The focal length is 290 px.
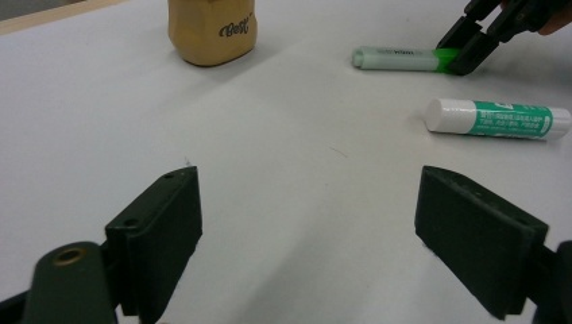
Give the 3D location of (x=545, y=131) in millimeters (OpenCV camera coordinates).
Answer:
(193, -22, 214)

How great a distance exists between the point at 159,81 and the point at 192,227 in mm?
207

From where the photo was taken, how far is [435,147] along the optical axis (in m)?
0.217

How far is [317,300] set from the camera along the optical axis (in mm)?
140

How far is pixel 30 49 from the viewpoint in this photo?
11.02 inches

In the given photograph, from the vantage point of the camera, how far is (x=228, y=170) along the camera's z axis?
0.629 ft

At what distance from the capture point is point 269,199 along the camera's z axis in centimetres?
17.8

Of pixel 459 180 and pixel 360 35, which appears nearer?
pixel 459 180

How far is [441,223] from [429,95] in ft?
0.693

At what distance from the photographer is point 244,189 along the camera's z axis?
7.16 inches

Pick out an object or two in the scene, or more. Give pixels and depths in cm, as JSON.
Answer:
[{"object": "tan cup", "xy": [212, 31], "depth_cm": 24.9}, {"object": "green highlighter", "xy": [397, 58], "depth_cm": 28.4}]

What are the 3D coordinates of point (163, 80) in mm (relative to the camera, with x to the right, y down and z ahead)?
(-107, -72, 257)

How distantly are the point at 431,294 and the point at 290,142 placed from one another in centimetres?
12.6

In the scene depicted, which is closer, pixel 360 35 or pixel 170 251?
pixel 170 251

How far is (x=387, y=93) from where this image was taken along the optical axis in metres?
0.261

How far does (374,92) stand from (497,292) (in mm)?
216

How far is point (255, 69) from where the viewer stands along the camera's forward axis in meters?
0.277

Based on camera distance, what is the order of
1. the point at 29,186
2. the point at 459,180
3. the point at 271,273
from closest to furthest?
the point at 459,180 → the point at 271,273 → the point at 29,186
